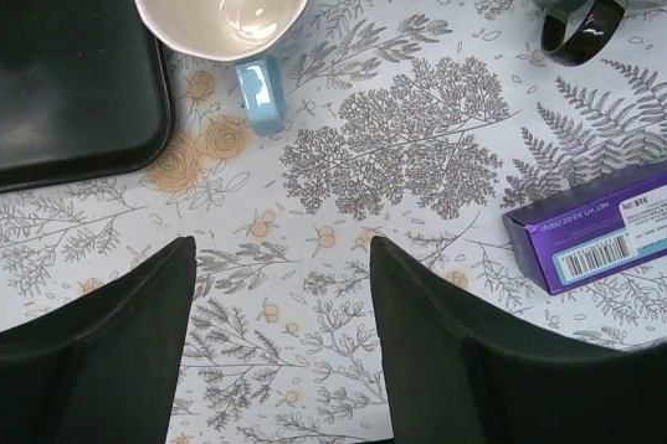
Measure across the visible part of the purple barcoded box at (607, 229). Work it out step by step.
Real size: about 5.6 cm
Edges: (590, 181), (623, 270)
Size in the image = sqrt((623 - 590)^2 + (270 - 181)^2) = 95 px
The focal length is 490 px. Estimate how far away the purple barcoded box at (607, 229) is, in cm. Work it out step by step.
Distance from the camera = focal length * real size / size in the image = 490 * 5.6 / 95 = 28.9 cm
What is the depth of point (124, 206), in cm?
34.9
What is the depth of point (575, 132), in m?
0.31
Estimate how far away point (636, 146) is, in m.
0.31
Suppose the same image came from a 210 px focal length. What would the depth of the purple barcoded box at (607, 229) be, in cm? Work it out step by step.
Distance from the camera = focal length * real size / size in the image = 210 * 5.6 / 95 = 12.4 cm
